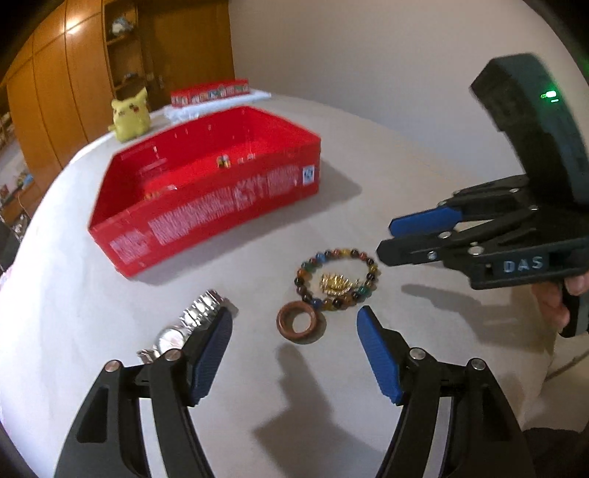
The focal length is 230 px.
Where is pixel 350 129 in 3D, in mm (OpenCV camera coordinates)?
(116, -252, 419)

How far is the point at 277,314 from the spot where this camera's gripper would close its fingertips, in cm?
3.6

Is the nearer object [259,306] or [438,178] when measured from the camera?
[259,306]

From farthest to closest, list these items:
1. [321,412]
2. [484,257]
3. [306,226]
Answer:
1. [306,226]
2. [321,412]
3. [484,257]

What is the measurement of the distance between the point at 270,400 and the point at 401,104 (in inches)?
45.93

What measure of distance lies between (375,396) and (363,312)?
6.7 cm

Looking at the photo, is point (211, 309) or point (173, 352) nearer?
point (173, 352)

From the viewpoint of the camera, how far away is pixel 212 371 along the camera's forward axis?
0.08 m

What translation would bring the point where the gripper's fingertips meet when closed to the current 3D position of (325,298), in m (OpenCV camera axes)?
(0.023, 0.002, 0.038)

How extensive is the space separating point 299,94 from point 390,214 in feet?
5.27

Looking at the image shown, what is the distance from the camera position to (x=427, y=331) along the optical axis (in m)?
0.14

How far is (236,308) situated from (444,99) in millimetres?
1042

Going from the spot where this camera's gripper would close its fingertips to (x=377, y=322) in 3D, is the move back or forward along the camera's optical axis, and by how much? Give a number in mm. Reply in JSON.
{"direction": "back", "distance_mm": 33}

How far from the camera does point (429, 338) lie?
5.56 inches

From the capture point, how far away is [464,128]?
0.62 meters

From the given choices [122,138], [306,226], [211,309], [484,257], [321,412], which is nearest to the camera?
[484,257]

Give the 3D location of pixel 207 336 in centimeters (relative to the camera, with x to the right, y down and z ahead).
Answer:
(-3.7, 3.7, 8.7)

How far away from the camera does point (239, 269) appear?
0.19m

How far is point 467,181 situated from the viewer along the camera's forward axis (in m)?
0.30

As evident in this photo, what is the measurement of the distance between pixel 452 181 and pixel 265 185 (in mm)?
301

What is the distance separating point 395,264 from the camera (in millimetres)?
136

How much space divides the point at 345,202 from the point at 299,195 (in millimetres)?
52

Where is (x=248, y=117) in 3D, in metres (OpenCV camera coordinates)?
(-0.082, -0.233, 0.342)

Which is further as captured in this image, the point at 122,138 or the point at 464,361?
the point at 122,138

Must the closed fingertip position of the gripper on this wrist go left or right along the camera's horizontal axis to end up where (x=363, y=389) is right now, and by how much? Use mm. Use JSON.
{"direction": "right", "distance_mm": 44}

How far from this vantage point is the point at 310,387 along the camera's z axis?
0.13m

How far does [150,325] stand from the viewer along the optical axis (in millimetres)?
152
